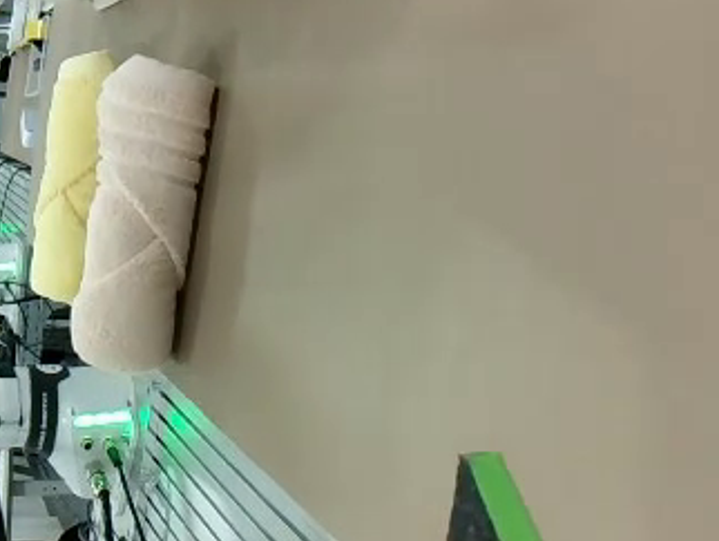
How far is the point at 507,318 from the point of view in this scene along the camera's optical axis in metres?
0.298

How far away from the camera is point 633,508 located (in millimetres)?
242

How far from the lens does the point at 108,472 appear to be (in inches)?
40.95

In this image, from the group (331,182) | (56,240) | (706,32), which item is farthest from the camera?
(56,240)

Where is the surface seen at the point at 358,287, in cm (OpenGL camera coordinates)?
(0.0, -0.8, -38.3)

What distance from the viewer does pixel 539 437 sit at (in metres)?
0.279

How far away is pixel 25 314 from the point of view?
6.584 feet

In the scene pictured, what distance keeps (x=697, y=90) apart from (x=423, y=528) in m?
0.203

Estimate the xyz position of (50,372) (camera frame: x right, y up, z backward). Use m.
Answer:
(-0.413, -0.138, -1.028)

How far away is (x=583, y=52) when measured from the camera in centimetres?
27.3

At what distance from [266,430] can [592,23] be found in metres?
0.286

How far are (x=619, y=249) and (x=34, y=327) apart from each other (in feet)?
6.549

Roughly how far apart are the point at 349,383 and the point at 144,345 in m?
0.215

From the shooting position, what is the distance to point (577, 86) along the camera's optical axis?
275 millimetres

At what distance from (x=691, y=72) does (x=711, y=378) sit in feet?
0.303

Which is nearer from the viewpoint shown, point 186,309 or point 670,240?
point 670,240

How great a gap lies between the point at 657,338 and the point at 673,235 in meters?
0.032

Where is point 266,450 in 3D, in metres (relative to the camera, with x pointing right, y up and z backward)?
(-0.051, -0.102, -0.448)

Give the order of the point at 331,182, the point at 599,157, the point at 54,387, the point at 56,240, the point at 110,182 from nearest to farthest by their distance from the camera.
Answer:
the point at 599,157 < the point at 331,182 < the point at 110,182 < the point at 56,240 < the point at 54,387

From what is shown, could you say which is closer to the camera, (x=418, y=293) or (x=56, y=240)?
(x=418, y=293)

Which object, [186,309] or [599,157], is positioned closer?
[599,157]

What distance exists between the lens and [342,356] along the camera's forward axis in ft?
1.283

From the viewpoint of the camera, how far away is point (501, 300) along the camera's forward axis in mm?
302
